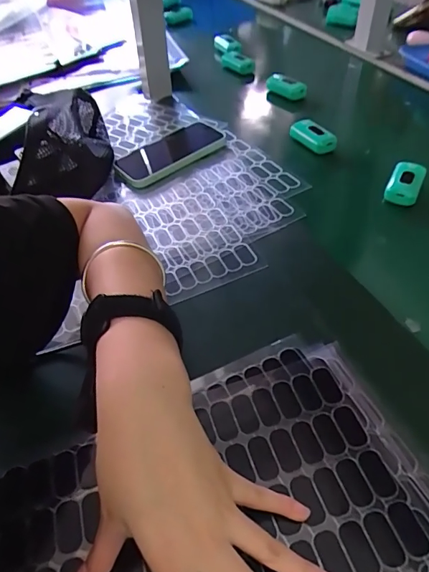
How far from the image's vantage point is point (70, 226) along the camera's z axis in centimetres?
34.1

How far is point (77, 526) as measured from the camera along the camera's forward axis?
0.28m

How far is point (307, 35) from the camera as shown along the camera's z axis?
0.98m

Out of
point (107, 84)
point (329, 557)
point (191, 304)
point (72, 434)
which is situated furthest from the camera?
point (107, 84)

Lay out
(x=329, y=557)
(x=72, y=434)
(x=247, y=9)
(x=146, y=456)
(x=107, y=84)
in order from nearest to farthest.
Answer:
(x=146, y=456), (x=329, y=557), (x=72, y=434), (x=107, y=84), (x=247, y=9)

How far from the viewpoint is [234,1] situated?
1169 mm

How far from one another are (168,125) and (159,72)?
12.0 centimetres

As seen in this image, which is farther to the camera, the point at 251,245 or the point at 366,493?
the point at 251,245

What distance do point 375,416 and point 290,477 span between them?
7.9cm

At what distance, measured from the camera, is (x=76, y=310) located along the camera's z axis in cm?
42.0

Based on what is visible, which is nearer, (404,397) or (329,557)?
(329,557)

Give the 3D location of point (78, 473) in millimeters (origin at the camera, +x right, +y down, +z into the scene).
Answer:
(-94, 130, 303)

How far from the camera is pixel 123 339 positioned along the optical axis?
9.87 inches

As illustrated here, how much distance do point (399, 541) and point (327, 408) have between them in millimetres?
91

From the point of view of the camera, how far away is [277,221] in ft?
1.58

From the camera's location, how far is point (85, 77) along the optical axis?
2.500ft

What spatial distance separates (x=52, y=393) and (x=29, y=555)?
0.393 ft

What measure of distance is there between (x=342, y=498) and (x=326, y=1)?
112.8cm

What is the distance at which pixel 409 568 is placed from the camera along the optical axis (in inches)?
10.01

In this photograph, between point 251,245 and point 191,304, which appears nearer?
point 191,304

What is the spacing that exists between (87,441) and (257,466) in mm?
124

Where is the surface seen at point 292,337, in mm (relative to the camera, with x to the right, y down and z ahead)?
(65, 43, 368)

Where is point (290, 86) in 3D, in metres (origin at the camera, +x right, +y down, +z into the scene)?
(0.124, -0.325, 0.713)
